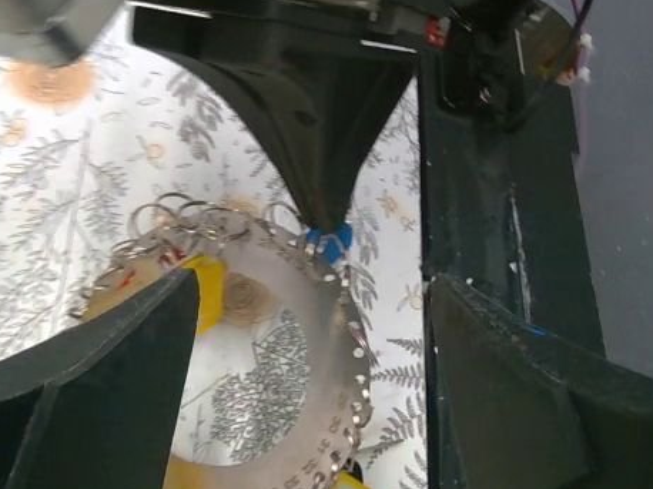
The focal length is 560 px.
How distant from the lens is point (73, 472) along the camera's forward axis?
0.076 m

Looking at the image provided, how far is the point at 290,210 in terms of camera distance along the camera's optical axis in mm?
335

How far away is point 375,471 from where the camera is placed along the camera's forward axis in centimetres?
29.5

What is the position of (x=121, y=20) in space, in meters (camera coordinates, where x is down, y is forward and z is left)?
(-0.144, 0.349, 0.132)

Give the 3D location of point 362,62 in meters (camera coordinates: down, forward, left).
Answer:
(-0.061, 0.183, -0.012)

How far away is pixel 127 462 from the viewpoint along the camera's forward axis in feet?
0.322

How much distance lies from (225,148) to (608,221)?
275mm

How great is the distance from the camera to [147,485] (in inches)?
4.34

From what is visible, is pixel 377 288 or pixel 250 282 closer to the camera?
pixel 250 282

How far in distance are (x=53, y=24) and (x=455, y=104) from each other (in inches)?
13.43

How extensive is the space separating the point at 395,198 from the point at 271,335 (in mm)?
120

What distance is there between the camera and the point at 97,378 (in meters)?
0.084

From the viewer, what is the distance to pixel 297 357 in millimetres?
305

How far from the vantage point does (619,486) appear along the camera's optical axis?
59mm

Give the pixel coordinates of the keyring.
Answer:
(315, 340)

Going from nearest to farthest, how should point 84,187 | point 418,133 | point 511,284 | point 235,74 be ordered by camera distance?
point 235,74
point 84,187
point 511,284
point 418,133

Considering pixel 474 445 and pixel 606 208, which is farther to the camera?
pixel 606 208

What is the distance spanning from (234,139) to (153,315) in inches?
9.63
